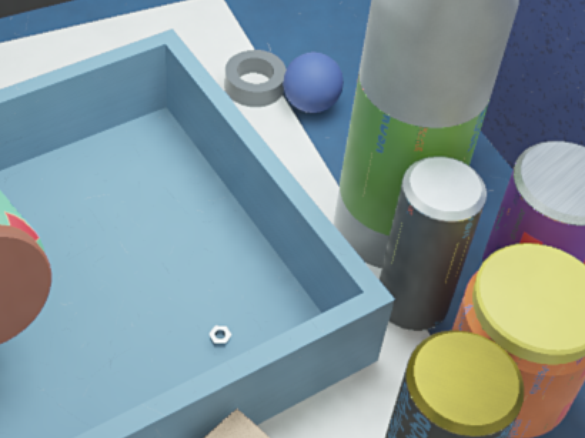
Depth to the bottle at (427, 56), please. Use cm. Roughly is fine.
62 cm
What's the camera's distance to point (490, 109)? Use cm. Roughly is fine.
131 cm
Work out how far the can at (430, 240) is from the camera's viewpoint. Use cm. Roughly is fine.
67 cm
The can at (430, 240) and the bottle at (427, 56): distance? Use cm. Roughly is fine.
12 cm
